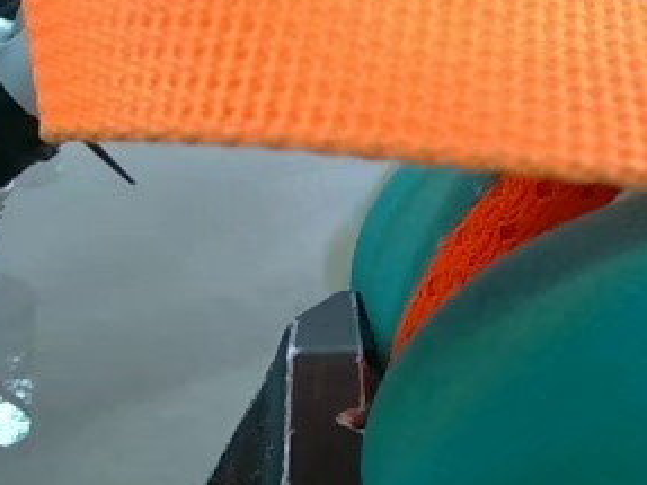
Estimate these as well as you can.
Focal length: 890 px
What depth does the camera see the point at 440,204 at in inches?
=> 3.0
Please compute the straight-line distance between the point at 528,34 and the point at 440,204. Give it in inches.
=> 1.0
For this image, determine the depth of the point at 5,413. Give it in inches.
=> 18.0
Give the depth of the point at 566,231 relative to the camera. Give it in inches.
=> 2.4
